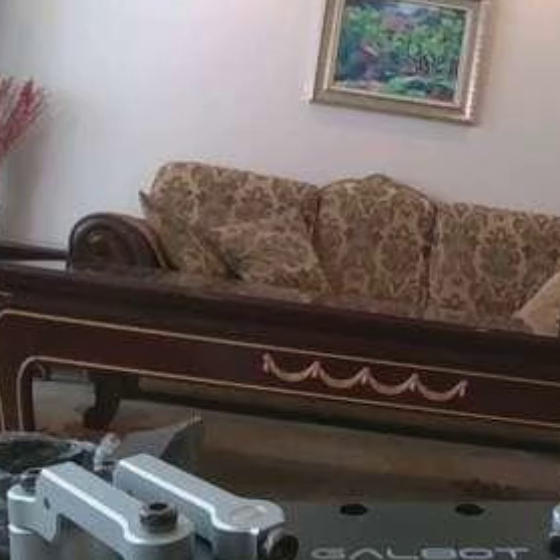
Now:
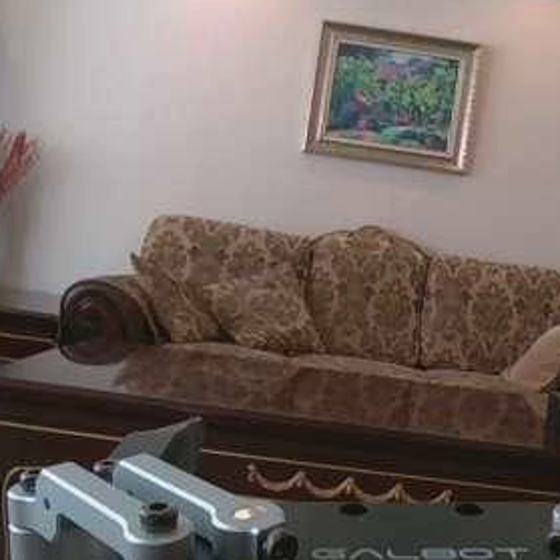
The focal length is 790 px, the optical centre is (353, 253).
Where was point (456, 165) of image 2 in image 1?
[463, 115]
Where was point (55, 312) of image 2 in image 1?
[63, 247]
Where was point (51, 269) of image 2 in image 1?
[58, 220]
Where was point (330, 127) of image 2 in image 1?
[337, 77]
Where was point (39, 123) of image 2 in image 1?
[45, 74]
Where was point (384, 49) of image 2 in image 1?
out of view
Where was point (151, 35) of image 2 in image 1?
out of view
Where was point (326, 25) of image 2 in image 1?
out of view
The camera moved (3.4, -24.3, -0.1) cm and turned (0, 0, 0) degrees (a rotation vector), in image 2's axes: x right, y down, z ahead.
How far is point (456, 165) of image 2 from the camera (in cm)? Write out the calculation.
In image 1: (463, 115)
Lens distortion: small
Without the rotation = (463, 115) rotated by (0, 0, 0) degrees = (463, 115)
Disparity in y = 115 − 165 = -50 px
Pixels from centre = 115 − 253 = -138 px
Depth = (focal length × move down − pixels from centre × move ahead) ÷ disparity = (790 × (-24.3) − (-138) × (-0.1)) ÷ (-50) = (-19197 − 13.8) ÷ (-50) = -19210.8 ÷ (-50) = 384.2 cm
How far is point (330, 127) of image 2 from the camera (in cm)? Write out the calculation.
In image 1: (337, 77)
Lens distortion: small
Without the rotation = (337, 77) rotated by (0, 0, 0) degrees = (337, 77)
Disparity in y = 77 − 127 = -50 px
Pixels from centre = 77 − 253 = -176 px
Depth = (focal length × move down − pixels from centre × move ahead) ÷ disparity = (790 × (-24.3) − (-176) × (-0.1)) ÷ (-50) = (-19197 − 17.6) ÷ (-50) = -19214.6 ÷ (-50) = 384.3 cm
